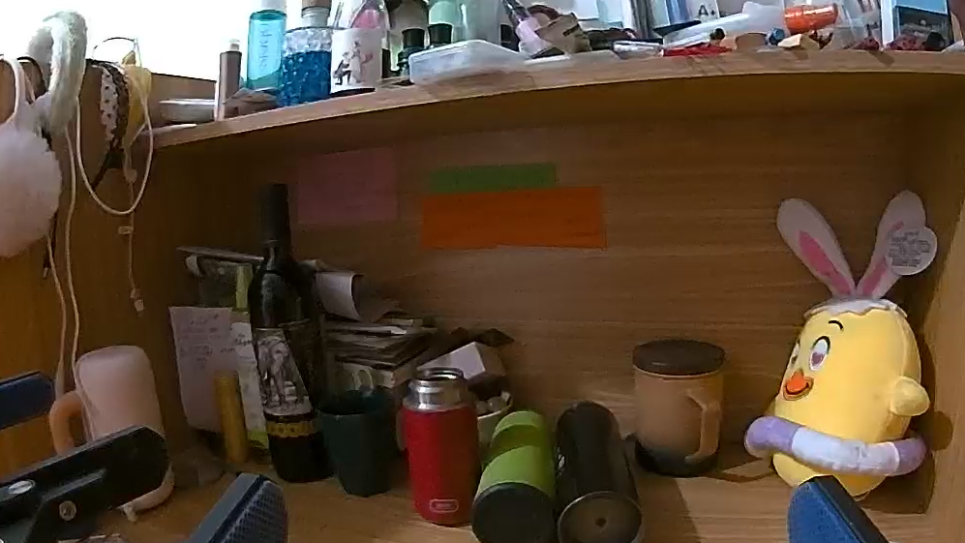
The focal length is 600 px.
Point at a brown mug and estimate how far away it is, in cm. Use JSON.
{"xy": [678, 377], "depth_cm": 53.3}
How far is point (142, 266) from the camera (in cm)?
55.4
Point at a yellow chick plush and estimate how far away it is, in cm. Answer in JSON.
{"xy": [849, 396], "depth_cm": 43.2}
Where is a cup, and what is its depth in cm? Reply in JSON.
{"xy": [360, 417], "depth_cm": 51.0}
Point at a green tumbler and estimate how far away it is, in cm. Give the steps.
Position in the image: (510, 513)
Edges: (479, 483), (554, 483)
Apparent size = 554 − 479 = 75 px
Actual size ≈ 5.7 cm
Depth = focal length × actual size / apparent size = 600 × 5.7 / 75 = 45.6 cm
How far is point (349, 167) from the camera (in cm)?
68.9
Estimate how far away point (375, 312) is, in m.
0.66
